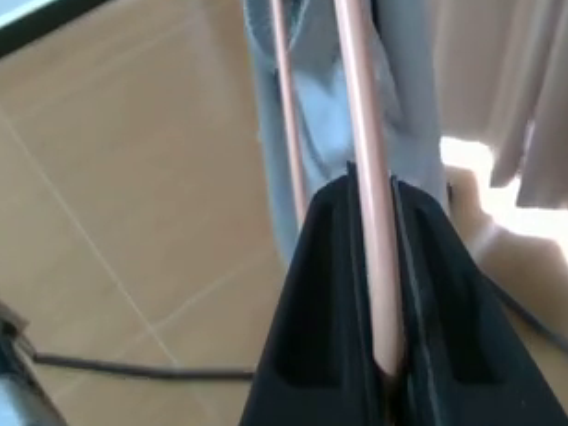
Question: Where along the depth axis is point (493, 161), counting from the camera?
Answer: roughly 122.1 centimetres

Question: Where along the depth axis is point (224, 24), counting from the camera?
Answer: roughly 162.9 centimetres

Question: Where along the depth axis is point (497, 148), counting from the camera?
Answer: roughly 119.9 centimetres

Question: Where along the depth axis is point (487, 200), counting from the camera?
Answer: roughly 123.3 centimetres

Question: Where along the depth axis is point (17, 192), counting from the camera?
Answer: roughly 147.5 centimetres

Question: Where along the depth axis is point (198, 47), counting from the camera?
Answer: roughly 160.6 centimetres

